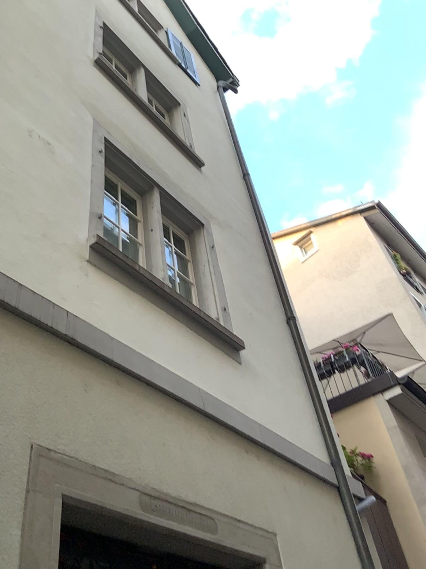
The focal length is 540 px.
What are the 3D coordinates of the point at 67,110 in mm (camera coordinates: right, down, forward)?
(-1215, -1450, 4475)

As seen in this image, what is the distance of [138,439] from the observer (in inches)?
119

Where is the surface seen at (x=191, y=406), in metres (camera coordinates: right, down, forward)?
(-0.14, 0.81, 3.63)

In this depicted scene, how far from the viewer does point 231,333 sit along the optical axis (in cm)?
482

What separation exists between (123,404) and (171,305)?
4.08 ft

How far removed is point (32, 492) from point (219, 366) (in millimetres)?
2257

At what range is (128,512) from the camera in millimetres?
2714

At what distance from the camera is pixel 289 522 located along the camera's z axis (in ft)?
12.9

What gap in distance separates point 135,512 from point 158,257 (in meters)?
2.55

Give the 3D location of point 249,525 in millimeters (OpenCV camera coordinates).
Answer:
(231, 1527, 3487)

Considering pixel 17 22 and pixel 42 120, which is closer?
pixel 42 120

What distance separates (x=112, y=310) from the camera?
354 centimetres

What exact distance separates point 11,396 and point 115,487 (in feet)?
2.32

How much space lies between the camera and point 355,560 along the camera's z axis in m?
4.50

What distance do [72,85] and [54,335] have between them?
2836 millimetres

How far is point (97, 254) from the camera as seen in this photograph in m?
3.67

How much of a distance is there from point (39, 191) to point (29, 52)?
1621 mm

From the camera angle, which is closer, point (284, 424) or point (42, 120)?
point (42, 120)

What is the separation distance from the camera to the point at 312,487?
4505 mm

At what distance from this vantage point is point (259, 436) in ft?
13.5
